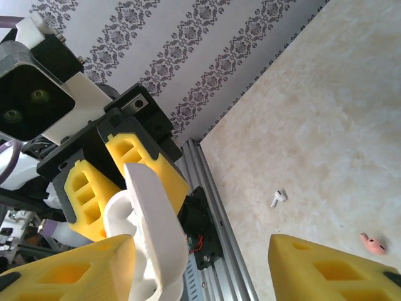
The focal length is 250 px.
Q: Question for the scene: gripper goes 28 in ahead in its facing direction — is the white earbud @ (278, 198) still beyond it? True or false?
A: false
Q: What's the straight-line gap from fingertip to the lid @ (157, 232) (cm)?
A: 1.8 cm away.
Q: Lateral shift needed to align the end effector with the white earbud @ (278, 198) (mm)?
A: 140 mm to the right, more or less.
